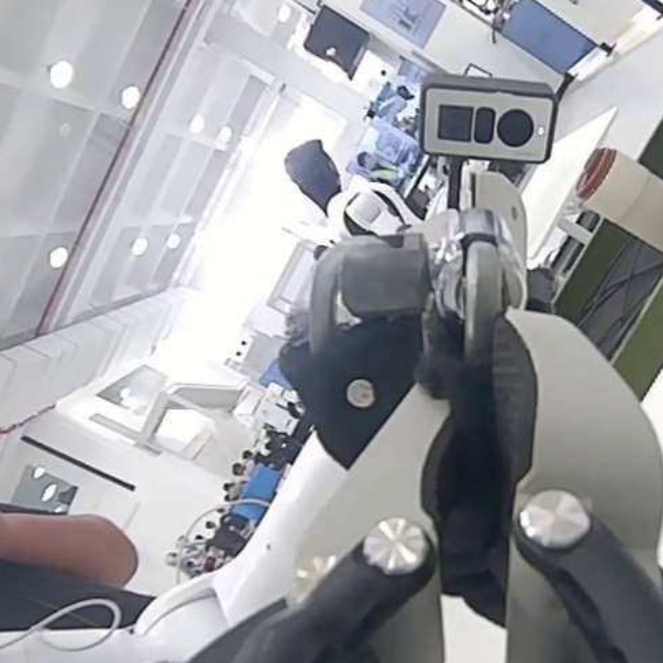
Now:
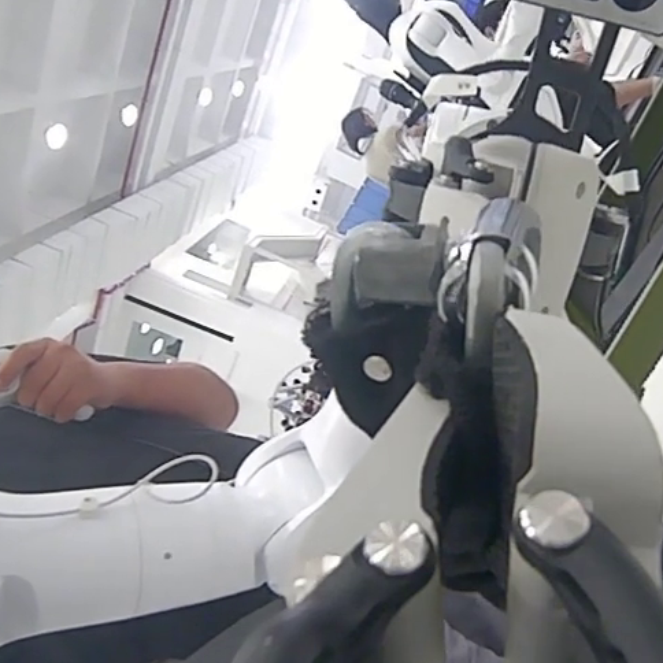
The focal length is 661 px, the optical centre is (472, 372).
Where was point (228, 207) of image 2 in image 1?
[147, 353]
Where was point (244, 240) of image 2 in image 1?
[160, 387]
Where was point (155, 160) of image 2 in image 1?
[77, 302]
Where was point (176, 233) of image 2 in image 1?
[88, 375]
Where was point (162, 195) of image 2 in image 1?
[79, 336]
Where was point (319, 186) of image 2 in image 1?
[245, 338]
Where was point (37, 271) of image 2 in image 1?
out of view
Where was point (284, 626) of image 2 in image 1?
on the gripper
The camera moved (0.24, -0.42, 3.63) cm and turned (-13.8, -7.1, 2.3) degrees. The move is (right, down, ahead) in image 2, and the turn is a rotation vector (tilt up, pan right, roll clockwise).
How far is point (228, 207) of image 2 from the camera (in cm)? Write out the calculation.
In image 1: (147, 353)
Lens distortion: small
Without the rotation = (147, 353) rotated by (13.8, 7.1, -2.3) degrees = (231, 206)
Shift in x = 231 - 228 = 3 px, too small to triangulate
Estimated depth ≈ 701.7 cm
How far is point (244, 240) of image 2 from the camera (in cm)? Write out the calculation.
In image 1: (160, 387)
Lens distortion: small
Without the rotation = (160, 387) rotated by (13.8, 7.1, -2.3) degrees = (248, 239)
Shift in x = 248 - 244 = 4 px, too small to triangulate
Estimated depth ≈ 683.5 cm
